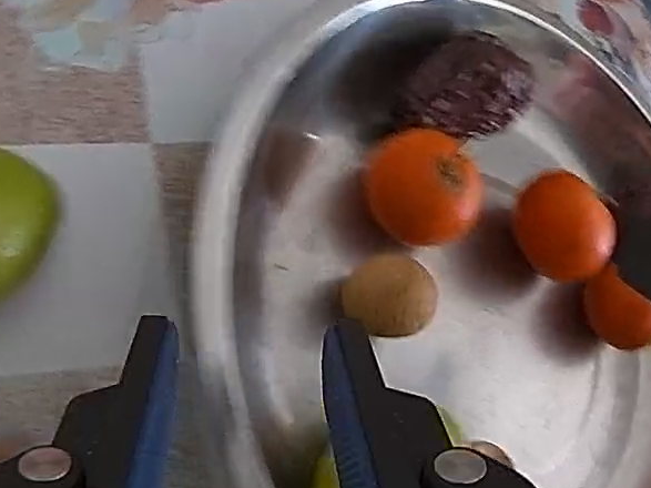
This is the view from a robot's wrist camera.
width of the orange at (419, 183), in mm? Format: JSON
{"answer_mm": 35}
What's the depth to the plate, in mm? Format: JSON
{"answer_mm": 221}
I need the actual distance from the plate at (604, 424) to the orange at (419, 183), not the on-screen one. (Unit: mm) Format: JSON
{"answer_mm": 131}
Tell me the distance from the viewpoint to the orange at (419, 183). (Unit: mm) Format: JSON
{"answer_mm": 195}
